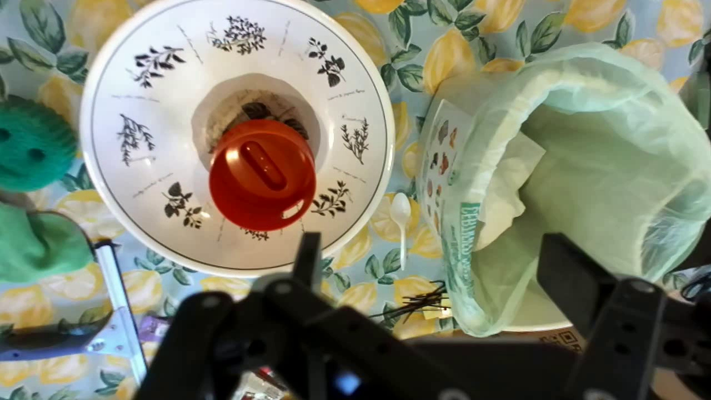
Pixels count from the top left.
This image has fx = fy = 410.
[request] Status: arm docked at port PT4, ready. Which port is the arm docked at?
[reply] The arm is docked at port PT4.
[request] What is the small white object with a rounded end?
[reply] It is a small white spoon.
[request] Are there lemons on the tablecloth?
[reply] Yes, there are.
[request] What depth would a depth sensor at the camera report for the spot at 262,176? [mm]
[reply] 511
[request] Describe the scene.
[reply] A wide white dish with dark plant drawings sits on a lemon-patterned tablecloth, with a round red object in it. To the right is a container lined with a pale green bag, and a small white spoon lies between them. Green items and a blue-handled tool are at the left, and black gripper parts show at the bottom.
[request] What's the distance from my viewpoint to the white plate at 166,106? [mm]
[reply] 462
